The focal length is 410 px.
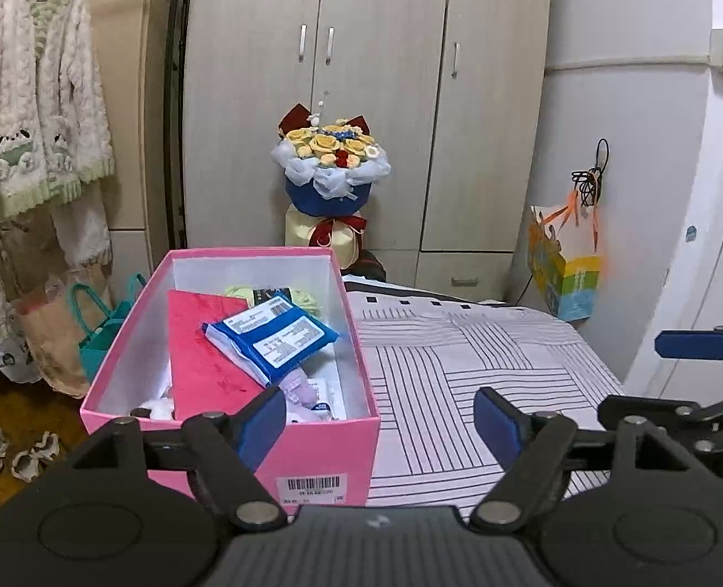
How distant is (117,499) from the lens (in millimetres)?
56

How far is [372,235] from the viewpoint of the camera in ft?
3.99

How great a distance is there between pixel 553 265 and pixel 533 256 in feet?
0.51

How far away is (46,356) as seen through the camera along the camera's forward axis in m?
0.90

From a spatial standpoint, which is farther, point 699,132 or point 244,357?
point 699,132

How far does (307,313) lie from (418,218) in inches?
33.59

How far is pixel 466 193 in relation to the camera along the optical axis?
1.20m

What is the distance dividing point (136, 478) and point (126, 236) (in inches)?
53.46

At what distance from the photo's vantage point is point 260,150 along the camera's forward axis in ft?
3.43

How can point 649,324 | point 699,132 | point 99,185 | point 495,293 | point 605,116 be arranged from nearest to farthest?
1. point 699,132
2. point 649,324
3. point 605,116
4. point 99,185
5. point 495,293

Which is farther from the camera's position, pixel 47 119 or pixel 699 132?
pixel 47 119

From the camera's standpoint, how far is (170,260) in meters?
0.46

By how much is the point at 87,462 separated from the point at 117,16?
133.8 centimetres

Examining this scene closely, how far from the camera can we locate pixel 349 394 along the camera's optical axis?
0.38 m

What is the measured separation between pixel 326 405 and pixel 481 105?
1.04 meters

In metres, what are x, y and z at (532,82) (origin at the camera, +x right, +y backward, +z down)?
(0.523, -1.067, -0.655)

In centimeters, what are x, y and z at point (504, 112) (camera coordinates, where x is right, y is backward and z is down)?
(42.8, -110.1, -55.0)

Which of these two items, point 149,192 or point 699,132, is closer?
point 699,132

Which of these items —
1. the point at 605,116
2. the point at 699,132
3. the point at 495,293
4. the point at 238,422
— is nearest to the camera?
the point at 238,422

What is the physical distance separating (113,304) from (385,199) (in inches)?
39.51

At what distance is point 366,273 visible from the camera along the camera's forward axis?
3.442ft

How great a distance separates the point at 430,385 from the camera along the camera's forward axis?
1.494 ft

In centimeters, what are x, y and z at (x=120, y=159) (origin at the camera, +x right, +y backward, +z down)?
(-74.9, -106.5, -41.5)
